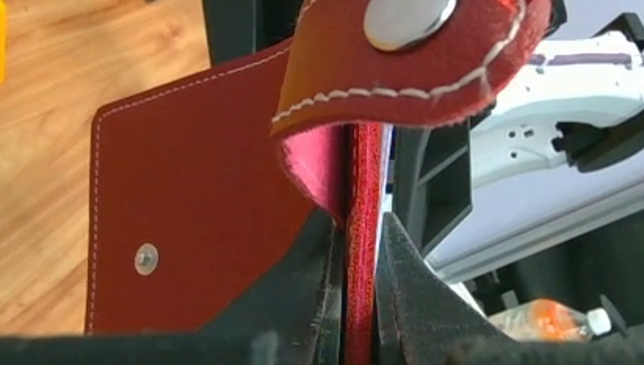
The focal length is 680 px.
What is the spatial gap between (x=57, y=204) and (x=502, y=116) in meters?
0.36

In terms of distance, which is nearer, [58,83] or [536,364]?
[536,364]

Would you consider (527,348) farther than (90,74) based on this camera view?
No

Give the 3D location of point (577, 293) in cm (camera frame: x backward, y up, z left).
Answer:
(-258.8, -42.8, -98.8)

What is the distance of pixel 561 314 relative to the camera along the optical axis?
2.987 feet

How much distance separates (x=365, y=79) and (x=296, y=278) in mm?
31

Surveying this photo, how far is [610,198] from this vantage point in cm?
87.2

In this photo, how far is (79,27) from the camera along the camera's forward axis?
2.184ft

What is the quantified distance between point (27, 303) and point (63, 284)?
0.110 ft

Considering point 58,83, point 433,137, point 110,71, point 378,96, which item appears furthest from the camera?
point 110,71

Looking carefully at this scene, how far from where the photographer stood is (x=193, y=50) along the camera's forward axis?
791 mm

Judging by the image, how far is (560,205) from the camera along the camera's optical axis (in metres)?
0.91

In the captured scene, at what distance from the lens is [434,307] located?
8.9cm

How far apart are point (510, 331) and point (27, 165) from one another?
65.2 centimetres

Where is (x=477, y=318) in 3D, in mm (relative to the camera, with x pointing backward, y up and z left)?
(-86, -17, -20)

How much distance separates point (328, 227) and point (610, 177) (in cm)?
82.7

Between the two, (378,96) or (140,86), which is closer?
(378,96)

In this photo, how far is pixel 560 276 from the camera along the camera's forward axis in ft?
8.55

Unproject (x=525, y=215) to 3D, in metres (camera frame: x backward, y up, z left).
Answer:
(-0.931, -0.045, -0.284)

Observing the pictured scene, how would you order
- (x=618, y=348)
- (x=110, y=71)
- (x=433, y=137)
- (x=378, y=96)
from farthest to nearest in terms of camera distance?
(x=110, y=71)
(x=433, y=137)
(x=378, y=96)
(x=618, y=348)

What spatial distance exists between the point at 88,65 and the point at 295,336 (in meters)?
0.63

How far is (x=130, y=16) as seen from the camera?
730 millimetres

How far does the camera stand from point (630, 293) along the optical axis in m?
2.49
